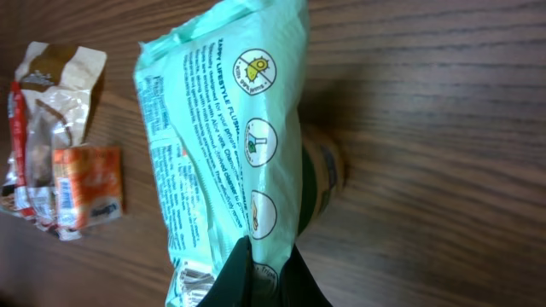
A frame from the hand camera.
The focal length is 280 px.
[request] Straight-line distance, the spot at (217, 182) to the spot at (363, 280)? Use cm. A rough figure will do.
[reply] 14 cm
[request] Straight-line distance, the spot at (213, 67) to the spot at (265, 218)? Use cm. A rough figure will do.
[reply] 5 cm
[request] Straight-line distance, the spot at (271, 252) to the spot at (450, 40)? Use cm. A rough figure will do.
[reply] 15 cm
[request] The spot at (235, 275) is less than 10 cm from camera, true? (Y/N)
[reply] Y
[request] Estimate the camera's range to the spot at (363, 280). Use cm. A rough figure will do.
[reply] 18 cm
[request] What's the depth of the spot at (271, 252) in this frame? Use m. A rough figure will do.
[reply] 0.08 m
